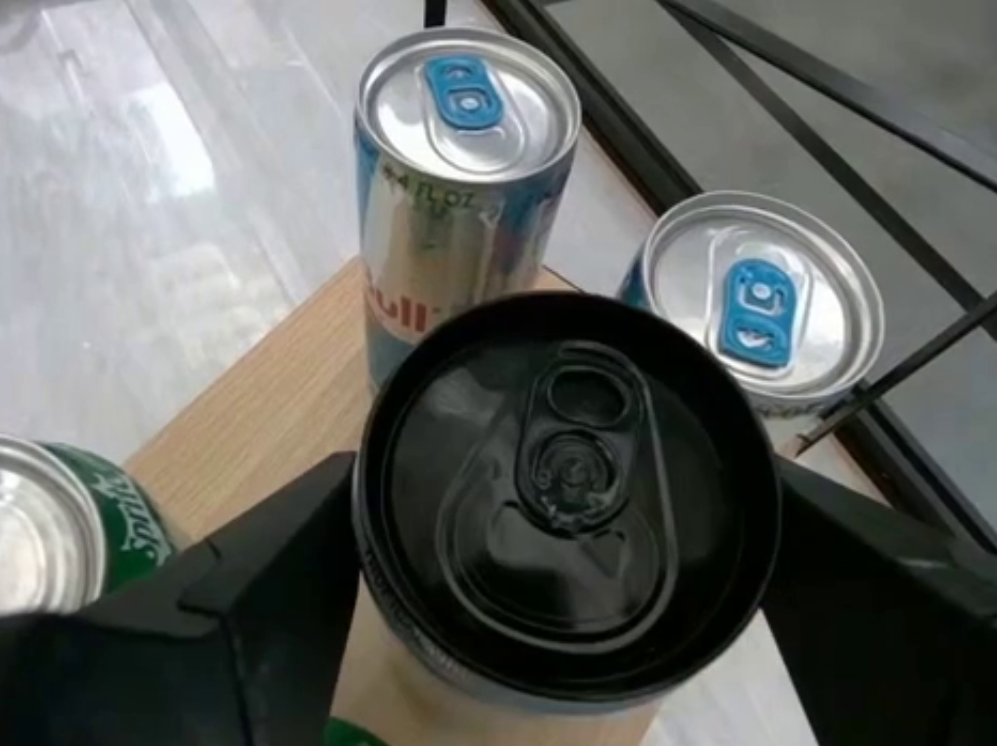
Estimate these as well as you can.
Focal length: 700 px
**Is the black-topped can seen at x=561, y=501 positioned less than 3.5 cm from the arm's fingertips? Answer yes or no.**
Yes.

